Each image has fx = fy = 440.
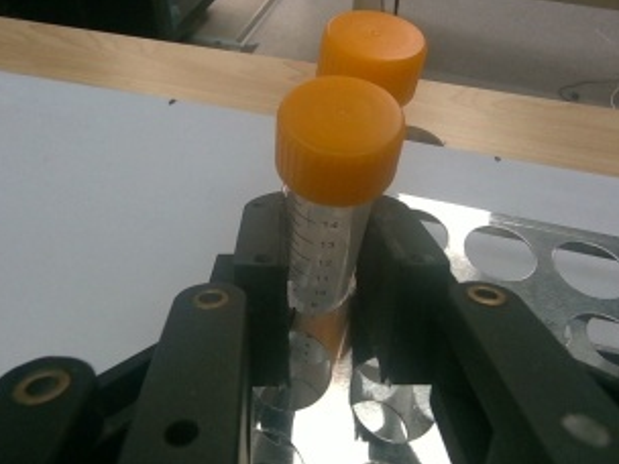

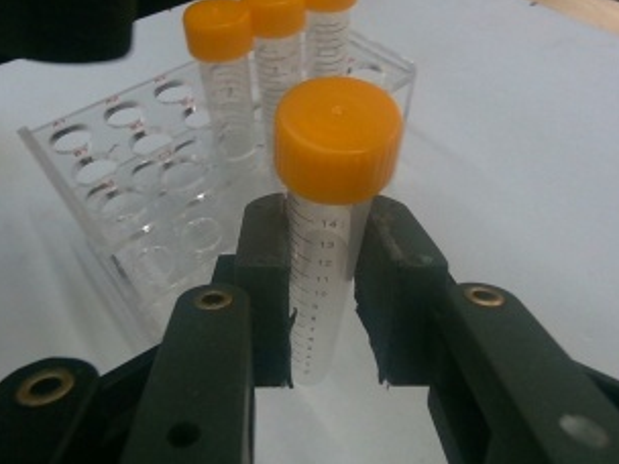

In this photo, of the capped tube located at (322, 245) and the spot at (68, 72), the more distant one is the spot at (68, 72).
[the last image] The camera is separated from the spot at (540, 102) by 11.8 inches.
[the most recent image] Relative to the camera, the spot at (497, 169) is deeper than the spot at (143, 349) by 2.7 inches.
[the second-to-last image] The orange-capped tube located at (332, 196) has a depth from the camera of 2.5 inches.
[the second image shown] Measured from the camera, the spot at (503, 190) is 9.9 inches away.
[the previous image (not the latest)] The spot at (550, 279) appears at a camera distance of 4.5 inches.
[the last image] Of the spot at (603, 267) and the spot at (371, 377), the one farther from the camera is the spot at (603, 267).
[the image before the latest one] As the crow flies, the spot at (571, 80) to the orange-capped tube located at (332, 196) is 74.0 inches.
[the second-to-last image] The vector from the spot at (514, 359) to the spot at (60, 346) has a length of 6.9 inches.
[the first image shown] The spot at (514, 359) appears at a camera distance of 2.3 inches.
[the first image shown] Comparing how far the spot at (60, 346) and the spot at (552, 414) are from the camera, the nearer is the spot at (552, 414).
